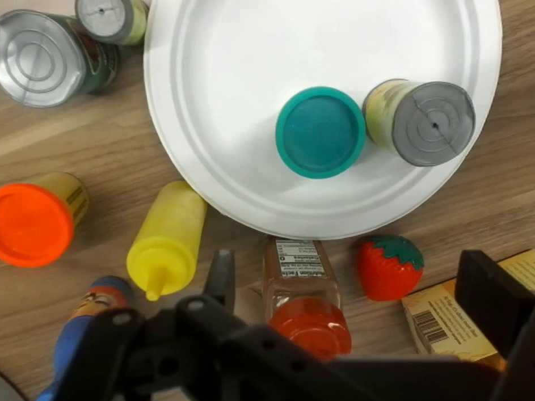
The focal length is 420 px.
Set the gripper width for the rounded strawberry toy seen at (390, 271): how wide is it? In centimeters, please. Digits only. 4.5
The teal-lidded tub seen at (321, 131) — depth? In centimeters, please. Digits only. 23.1
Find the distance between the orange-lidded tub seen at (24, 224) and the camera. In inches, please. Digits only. 9.6
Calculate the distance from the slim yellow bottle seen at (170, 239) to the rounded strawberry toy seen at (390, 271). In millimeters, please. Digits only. 151
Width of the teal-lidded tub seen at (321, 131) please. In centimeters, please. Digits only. 5.0
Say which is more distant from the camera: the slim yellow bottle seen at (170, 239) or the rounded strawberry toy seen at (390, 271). rounded strawberry toy
